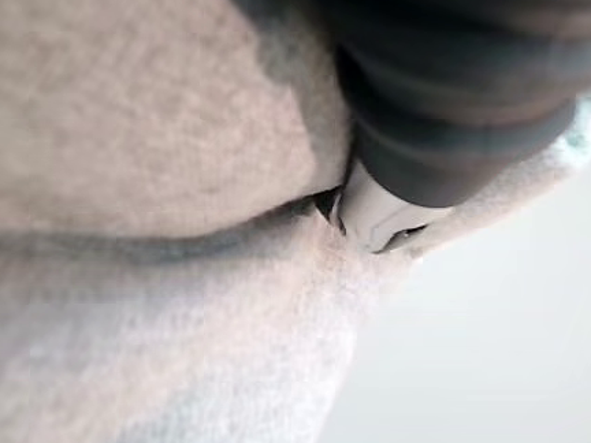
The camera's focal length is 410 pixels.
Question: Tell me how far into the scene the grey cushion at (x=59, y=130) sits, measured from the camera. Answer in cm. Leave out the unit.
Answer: 5.7

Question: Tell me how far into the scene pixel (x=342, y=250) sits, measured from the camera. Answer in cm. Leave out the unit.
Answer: 11.2

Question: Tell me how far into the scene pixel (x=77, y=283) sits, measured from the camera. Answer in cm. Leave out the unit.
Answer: 6.7

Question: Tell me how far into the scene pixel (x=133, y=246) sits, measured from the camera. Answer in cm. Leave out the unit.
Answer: 7.4

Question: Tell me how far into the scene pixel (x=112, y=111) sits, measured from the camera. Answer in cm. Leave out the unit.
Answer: 5.9

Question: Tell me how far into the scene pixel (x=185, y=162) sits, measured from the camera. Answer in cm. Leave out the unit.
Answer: 6.9

